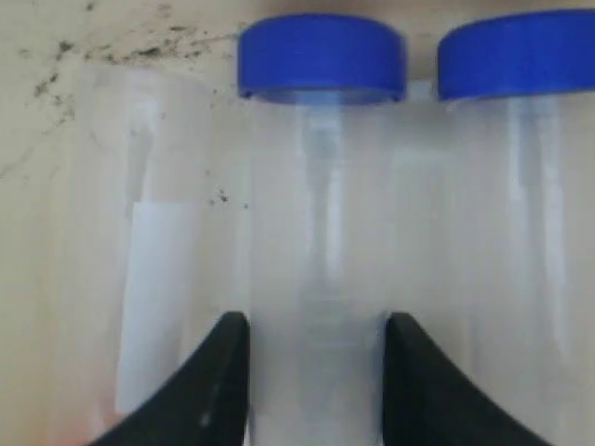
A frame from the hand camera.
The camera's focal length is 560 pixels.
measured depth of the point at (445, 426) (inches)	3.0
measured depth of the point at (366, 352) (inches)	4.4
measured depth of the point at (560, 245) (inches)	4.2
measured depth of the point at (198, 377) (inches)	3.5
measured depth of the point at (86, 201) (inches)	5.2
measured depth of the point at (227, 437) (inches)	3.0
